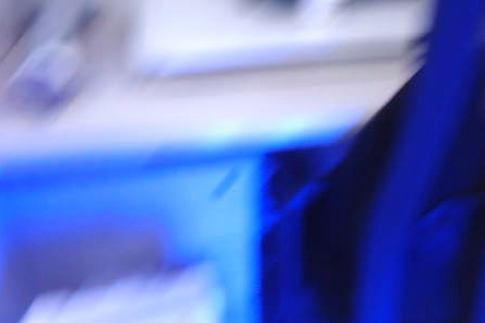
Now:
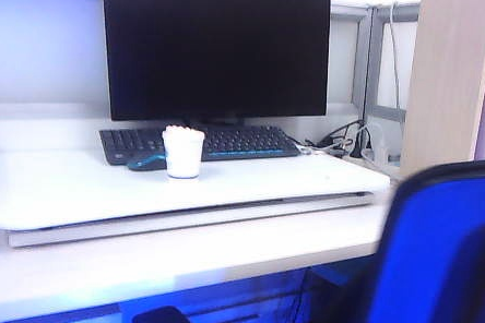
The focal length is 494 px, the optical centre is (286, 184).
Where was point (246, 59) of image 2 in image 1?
out of view
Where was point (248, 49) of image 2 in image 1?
out of view
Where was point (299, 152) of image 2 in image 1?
out of view
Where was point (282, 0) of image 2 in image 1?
out of view
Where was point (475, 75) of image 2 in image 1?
out of view
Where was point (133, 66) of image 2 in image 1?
out of view
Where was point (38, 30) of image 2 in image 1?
out of view
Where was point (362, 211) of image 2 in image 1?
out of view
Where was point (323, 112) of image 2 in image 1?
out of view
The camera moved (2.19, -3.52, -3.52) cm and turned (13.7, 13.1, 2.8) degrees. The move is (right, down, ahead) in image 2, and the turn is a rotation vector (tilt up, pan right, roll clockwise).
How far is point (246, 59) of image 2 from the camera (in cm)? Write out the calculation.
Same point in image 1: out of view, so can't triangulate
Depth by eye ≈ 123.3 cm
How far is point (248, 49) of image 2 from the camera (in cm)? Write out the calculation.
Same point in image 1: out of view, so can't triangulate
Depth by eye ≈ 123.0 cm
